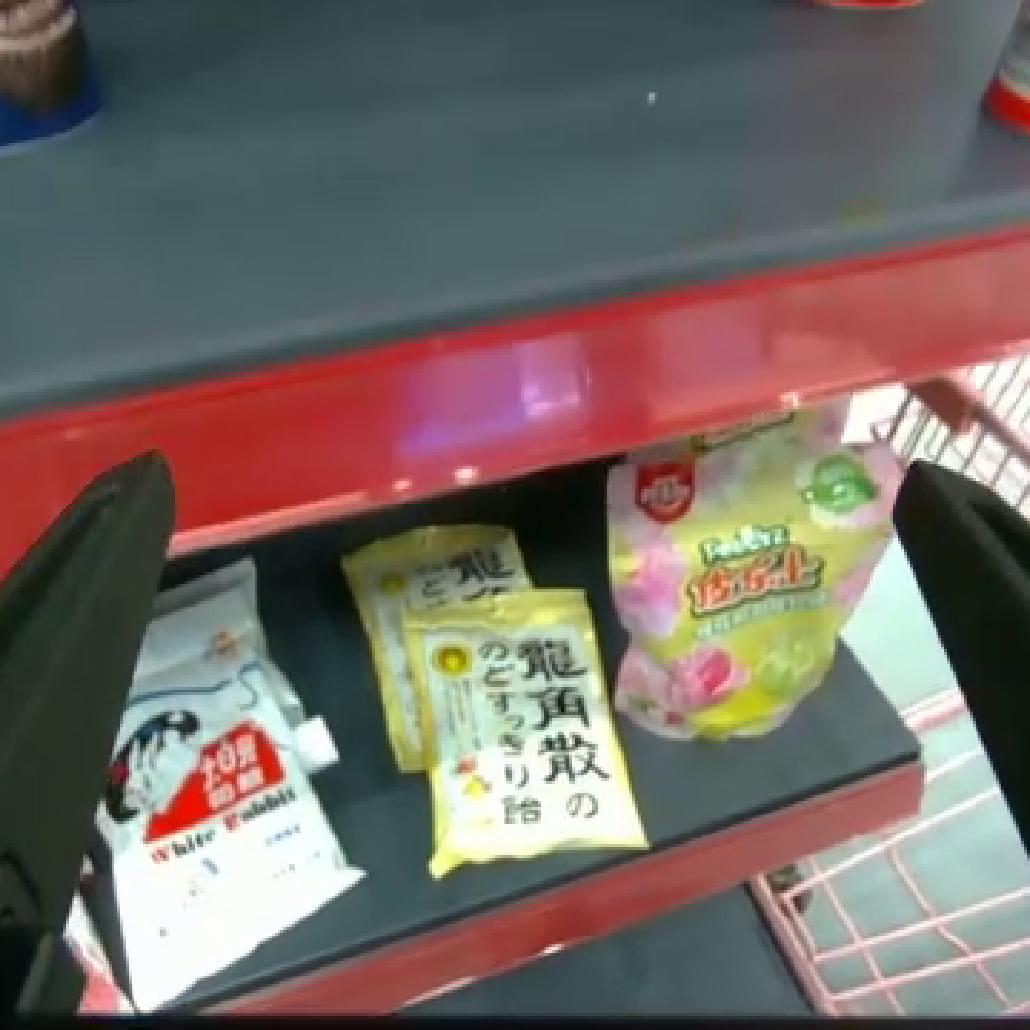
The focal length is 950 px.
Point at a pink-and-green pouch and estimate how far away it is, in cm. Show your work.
Pixel: (733, 570)
Endpoints: (611, 579), (876, 562)
Span in the image = √((876 − 611)² + (579 − 562)²) = 266 px
Physical span ≈ 15.9 cm
Depth = focal length × physical span / span in the image = 950 × 15.9 / 266 = 56.8 cm
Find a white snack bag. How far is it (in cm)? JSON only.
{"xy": [218, 816], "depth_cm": 55.1}
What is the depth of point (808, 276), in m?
0.263
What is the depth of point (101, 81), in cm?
35.9
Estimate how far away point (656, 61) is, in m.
0.364
